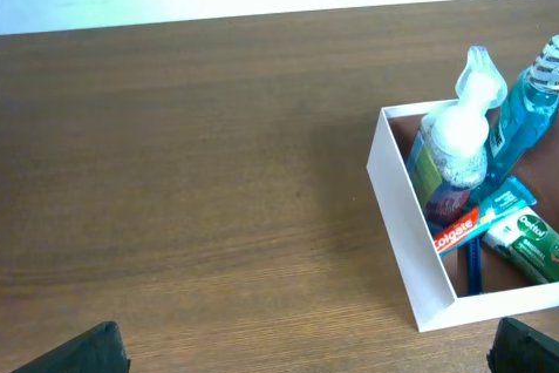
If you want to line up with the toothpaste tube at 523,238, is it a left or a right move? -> right
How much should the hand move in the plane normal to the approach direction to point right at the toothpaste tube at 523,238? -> right: 20 cm, down: 11 cm
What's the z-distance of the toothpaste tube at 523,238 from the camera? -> 36 cm
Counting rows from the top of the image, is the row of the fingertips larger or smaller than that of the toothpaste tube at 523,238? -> larger
